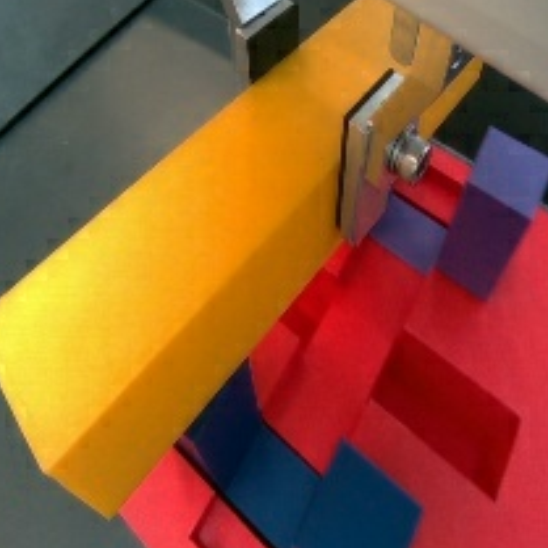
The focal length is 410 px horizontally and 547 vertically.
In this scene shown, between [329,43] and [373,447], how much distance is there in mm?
131

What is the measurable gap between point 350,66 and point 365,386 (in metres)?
0.123

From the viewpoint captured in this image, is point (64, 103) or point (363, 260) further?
point (64, 103)

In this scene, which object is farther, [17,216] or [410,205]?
[17,216]

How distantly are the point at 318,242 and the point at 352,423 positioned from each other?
3.97 inches

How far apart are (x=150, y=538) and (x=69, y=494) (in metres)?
0.090

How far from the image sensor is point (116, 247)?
0.344 feet

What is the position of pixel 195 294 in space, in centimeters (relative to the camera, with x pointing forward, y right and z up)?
(9.8, -1.8, -0.4)

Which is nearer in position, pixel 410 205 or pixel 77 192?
pixel 410 205

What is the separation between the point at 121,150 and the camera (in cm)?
34.7

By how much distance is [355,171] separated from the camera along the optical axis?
0.110 m

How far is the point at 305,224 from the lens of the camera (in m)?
0.116

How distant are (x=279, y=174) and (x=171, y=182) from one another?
0.030 m

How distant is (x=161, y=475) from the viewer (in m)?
0.189

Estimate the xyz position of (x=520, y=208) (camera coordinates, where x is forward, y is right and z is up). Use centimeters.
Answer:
(16.8, 10.5, 2.1)

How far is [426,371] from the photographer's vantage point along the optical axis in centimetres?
21.7

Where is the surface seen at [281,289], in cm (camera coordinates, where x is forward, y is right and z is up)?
(12.3, 0.3, -0.3)

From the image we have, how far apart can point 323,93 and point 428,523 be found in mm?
140

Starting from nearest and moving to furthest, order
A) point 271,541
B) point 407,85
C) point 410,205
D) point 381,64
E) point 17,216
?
1. point 407,85
2. point 381,64
3. point 271,541
4. point 410,205
5. point 17,216

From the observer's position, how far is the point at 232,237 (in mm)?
105

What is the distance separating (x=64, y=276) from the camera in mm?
102

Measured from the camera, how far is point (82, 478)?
0.092 metres

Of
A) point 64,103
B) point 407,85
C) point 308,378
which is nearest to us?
point 407,85
